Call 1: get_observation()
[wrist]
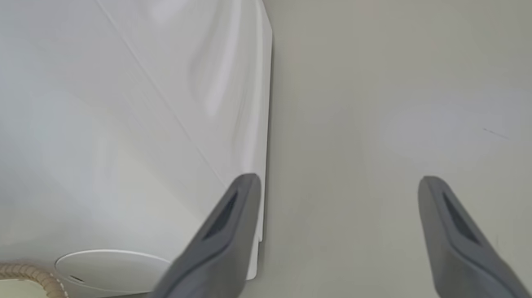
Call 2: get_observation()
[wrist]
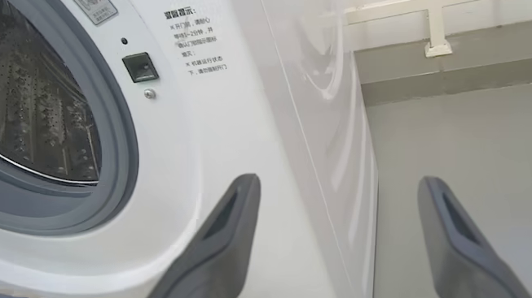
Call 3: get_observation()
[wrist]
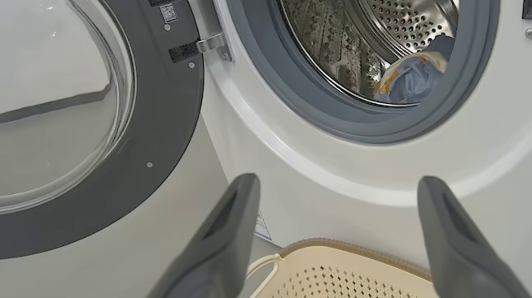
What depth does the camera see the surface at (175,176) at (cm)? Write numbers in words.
One hundred five centimetres

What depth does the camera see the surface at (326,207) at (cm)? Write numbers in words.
Fifty-five centimetres

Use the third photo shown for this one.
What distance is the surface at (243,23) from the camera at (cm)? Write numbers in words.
Forty-nine centimetres

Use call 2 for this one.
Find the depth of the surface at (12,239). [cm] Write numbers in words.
Forty-nine centimetres

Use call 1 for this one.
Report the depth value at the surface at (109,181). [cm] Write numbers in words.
Twenty-five centimetres

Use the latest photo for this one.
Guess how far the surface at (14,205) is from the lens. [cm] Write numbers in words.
Fifty-three centimetres

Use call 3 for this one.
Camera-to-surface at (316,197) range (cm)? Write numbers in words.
Fifty-five centimetres

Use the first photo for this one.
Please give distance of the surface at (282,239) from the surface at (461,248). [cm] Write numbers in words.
Thirty-five centimetres

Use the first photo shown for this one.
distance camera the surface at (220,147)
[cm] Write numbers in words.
Thirty-five centimetres

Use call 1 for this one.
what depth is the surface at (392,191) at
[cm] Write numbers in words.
Forty-two centimetres

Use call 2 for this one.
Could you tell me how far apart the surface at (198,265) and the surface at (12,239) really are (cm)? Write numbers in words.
Fifty centimetres

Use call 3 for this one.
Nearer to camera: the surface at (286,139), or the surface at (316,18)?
The surface at (286,139)

